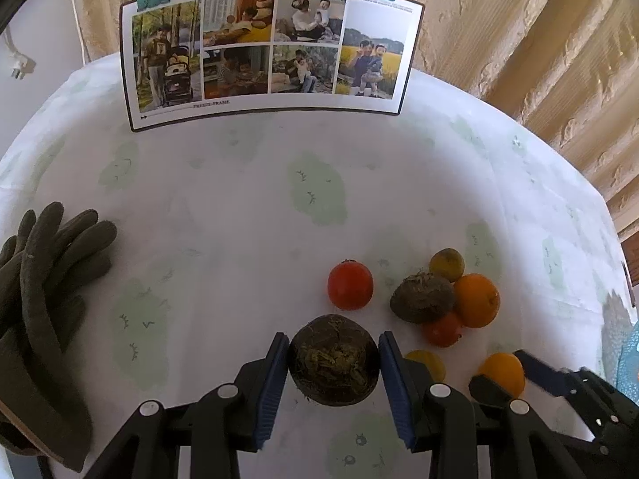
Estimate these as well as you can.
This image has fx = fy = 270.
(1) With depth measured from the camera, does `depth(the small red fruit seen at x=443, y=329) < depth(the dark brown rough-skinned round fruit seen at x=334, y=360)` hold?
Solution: No.
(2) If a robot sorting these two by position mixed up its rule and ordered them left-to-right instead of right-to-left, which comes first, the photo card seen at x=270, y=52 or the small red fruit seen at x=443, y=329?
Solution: The photo card.
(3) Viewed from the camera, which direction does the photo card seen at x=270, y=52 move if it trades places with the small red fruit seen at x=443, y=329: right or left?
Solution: Right.
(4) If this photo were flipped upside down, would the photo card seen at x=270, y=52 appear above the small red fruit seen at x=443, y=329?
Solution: No.
